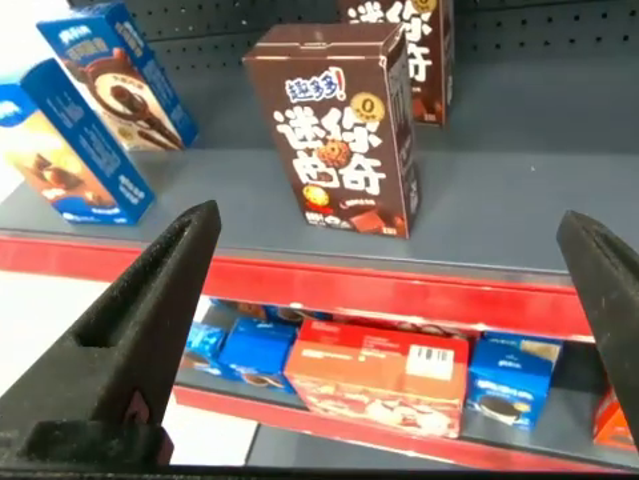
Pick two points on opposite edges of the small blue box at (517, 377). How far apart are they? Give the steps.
True size ≈ 9.8 cm
Endpoints: (470, 364), (549, 387)
Apparent size = √((549 - 470)² + (387 - 364)²) = 82 px
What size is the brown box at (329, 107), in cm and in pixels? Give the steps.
True size ≈ 14.7 cm
Endpoints: (323, 26), (339, 228)
Apparent size = √((339 - 323)² + (228 - 26)²) = 203 px
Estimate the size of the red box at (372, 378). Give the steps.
True size ≈ 23.8 cm
Endpoints: (286, 366), (465, 391)
Apparent size = √((465 - 286)² + (391 - 366)²) = 181 px
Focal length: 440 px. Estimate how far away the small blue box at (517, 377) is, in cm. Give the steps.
Distance = focal length · true size / apparent size = 440 · 9.8 / 82 = 52.6 cm
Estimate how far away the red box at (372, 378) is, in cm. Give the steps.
Distance = focal length · true size / apparent size = 440 · 23.8 / 181 = 57.9 cm
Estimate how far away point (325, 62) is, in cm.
24.6
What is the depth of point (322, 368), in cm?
58.2
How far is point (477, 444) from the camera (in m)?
0.632
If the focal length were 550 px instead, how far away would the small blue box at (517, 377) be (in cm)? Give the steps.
Distance = focal length · true size / apparent size = 550 · 9.8 / 82 = 65.7 cm
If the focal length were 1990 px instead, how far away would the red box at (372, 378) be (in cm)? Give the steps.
Distance = focal length · true size / apparent size = 1990 · 23.8 / 181 = 261.7 cm
